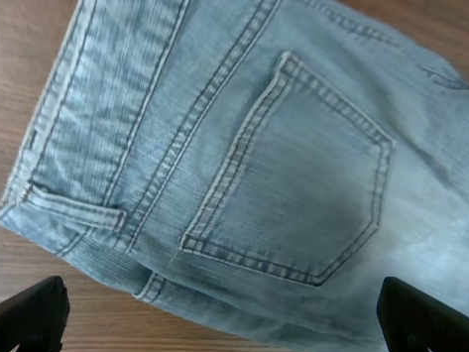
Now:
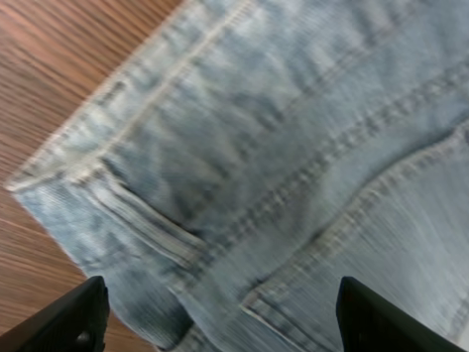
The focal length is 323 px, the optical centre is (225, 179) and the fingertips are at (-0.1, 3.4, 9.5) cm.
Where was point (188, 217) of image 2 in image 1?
[105, 198]
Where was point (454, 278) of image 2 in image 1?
[354, 176]
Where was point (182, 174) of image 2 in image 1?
[85, 172]
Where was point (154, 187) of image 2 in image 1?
[70, 186]
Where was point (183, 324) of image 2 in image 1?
[146, 273]
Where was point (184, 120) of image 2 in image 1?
[71, 139]
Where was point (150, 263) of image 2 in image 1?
[95, 236]
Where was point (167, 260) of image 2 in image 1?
[104, 230]
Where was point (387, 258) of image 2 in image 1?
[278, 180]
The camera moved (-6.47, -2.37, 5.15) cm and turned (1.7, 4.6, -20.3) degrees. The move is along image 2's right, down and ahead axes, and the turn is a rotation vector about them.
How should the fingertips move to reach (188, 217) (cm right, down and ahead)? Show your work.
In image 1: (105, 198)
Lens distortion: small
Without the rotation = (105, 198) rotated by (-1.7, -4.6, 20.3) degrees = (74, 159)
Parallax in x = 74 - 188 = -114 px
Pixels from centre = 74 - 225 = -151 px
Depth = (focal length * move right - pixels from centre * move ahead) / parallax = (323 * (-6.47) - (-151) * 5.15) / (-114) = (-2089.81 - (-777.65)) / (-114) = -1312.16 / (-114) = 11.5 cm
Right of the camera = (x - centre x) * depth / focal length = (188 - 225) * 11.5 / 323 = -1.3 cm
Down from the camera = (y - centre y) * depth / focal length = (217 - 179) * 11.5 / 323 = 1.4 cm
From the fingertips = (right, down, depth) - fingertips = (-1.3, 1.4, 11.5) - (-0.1, 3.4, 9.5) = (-1.2, -2.0, 2.0) cm
Is that point where the fingertips would close? no
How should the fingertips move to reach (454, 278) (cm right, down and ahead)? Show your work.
In image 1: (354, 176)
Lens distortion: small
Without the rotation = (354, 176) rotated by (-1.7, -4.6, 20.3) degrees = (317, 225)
Parallax in x = 317 - 454 = -137 px
Pixels from centre = 317 - 225 = 92 px
Depth = (focal length * move right - pixels from centre * move ahead) / parallax = (323 * (-6.47) - 92 * 5.15) / (-137) = (-2089.81 - 473.8) / (-137) = -2563.61 / (-137) = 18.7 cm
Right of the camera ≈ 13.4 cm
Down from the camera ≈ 5.8 cm
From the fingertips = (right, down, depth) - fingertips = (13.4, 5.8, 18.7) - (-0.1, 3.4, 9.5) = (13.5, 2.4, 9.2) cm
Is that point where the fingertips would close? no
